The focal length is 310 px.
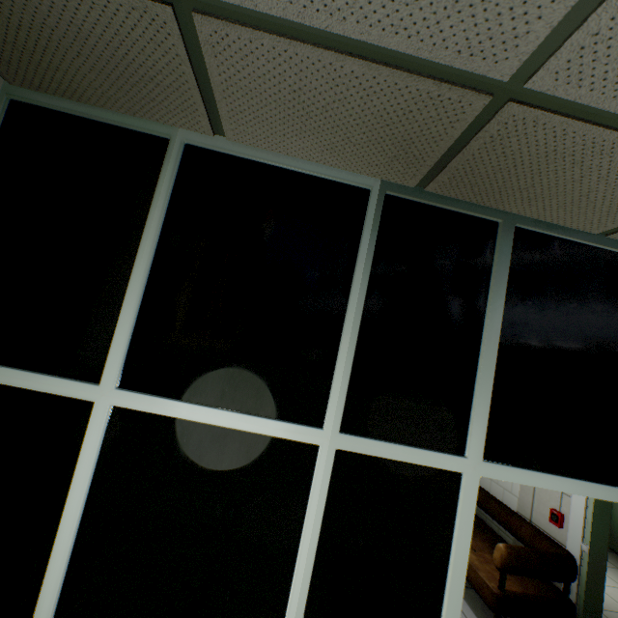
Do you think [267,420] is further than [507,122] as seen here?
Yes

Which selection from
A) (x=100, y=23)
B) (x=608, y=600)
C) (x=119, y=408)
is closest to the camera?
(x=100, y=23)

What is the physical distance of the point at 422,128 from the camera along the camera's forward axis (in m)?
1.16

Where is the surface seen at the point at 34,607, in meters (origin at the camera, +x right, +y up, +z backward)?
(-1.12, -1.21, -1.25)

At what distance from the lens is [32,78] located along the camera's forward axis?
52.9 inches

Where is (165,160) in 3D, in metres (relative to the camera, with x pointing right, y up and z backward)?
(-0.67, 0.70, -1.45)

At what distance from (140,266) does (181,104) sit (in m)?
0.71

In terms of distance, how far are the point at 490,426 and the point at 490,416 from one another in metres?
0.05

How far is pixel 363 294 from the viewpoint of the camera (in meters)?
1.47

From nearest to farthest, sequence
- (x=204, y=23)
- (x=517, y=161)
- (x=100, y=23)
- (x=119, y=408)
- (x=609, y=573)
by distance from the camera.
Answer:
(x=204, y=23) → (x=100, y=23) → (x=517, y=161) → (x=119, y=408) → (x=609, y=573)

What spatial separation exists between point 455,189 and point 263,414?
4.60 ft

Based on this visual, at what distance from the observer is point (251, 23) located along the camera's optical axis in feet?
3.00

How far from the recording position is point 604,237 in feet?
5.32

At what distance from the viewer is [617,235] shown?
1.58 meters

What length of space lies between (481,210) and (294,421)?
139 cm

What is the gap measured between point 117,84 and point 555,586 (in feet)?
17.5

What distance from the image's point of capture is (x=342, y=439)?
140 cm

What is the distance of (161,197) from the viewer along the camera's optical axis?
143 centimetres

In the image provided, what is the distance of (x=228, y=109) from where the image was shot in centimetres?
128

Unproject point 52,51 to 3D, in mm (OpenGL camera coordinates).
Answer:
(-969, 973, -1168)

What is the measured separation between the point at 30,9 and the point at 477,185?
5.86 ft

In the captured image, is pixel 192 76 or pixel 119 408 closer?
pixel 192 76
